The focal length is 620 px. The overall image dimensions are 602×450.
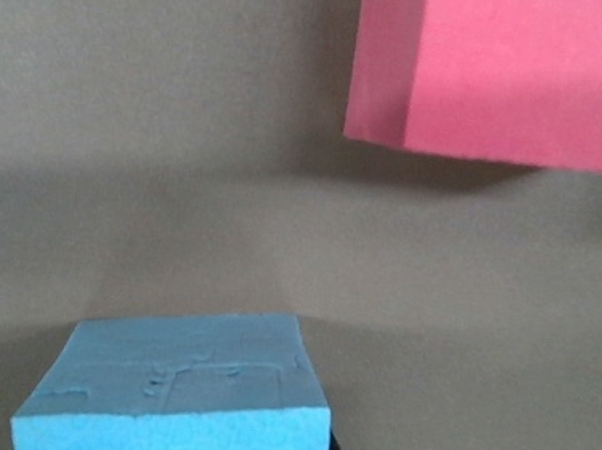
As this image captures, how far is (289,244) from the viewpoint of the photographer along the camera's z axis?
0.167 metres

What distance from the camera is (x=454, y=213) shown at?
0.170m

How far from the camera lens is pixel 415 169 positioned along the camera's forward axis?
6.56 inches

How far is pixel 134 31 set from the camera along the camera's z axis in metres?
0.152

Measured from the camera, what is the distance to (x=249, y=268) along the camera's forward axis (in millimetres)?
168

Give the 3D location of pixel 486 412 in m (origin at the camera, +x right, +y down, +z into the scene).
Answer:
(0.051, 0.052, 0.183)

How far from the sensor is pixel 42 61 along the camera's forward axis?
152mm

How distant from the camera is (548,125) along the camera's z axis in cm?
10.7

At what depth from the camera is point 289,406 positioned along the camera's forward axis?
0.371 ft

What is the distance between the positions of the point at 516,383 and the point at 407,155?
0.072 metres

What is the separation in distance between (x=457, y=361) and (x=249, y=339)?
0.064 metres

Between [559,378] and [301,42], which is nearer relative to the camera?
[301,42]

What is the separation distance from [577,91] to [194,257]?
100 millimetres

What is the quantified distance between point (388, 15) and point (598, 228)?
0.090m

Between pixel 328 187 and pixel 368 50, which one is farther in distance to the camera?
pixel 328 187

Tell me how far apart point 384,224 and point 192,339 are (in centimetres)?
5.9

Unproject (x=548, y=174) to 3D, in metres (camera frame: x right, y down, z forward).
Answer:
(0.065, -0.014, 0.171)

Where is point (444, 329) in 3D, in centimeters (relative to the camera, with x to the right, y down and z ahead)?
(3.9, 2.8, 17.7)

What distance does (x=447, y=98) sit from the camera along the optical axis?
0.104 m

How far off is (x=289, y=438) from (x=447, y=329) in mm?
77
